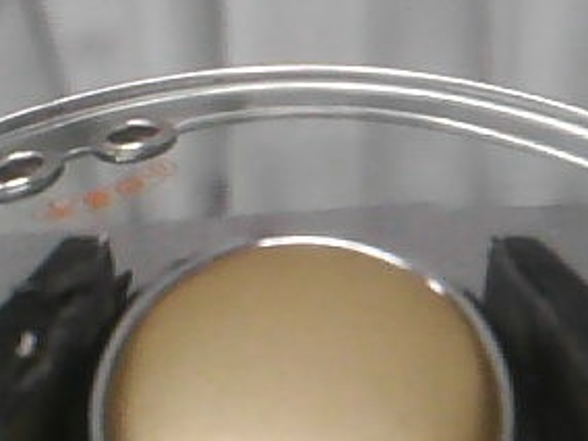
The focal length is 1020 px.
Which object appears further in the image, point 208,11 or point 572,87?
point 572,87

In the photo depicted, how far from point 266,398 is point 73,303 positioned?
21 millimetres

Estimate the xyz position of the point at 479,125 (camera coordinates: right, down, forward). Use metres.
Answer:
(0.047, -0.024, 0.256)

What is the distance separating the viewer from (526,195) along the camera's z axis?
0.650m

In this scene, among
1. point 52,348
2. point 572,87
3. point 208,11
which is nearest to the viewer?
point 52,348

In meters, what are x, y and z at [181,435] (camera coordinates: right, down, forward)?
(-0.010, 0.018, 0.093)

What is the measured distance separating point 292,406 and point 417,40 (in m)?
0.499

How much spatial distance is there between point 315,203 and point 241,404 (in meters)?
0.556

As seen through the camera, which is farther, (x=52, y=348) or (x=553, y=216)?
(x=553, y=216)

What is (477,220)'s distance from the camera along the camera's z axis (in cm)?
64.1

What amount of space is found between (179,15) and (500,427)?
48.0 centimetres

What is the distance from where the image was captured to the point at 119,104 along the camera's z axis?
0.225 m

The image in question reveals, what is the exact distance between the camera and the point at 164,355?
0.321 ft

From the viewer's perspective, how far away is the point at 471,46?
59.6cm

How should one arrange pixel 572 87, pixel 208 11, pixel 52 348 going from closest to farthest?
pixel 52 348 < pixel 208 11 < pixel 572 87

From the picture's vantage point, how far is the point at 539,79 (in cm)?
59.8

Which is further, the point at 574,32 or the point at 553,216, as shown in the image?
the point at 553,216

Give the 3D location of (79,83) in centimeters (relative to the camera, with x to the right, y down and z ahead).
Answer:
(-12.4, -7.9, 58.7)

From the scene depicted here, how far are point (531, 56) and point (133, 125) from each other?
412mm

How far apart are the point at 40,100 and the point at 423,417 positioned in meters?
0.514

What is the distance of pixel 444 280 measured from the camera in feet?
0.344

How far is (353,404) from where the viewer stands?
0.094 m

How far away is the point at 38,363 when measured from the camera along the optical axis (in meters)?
0.091
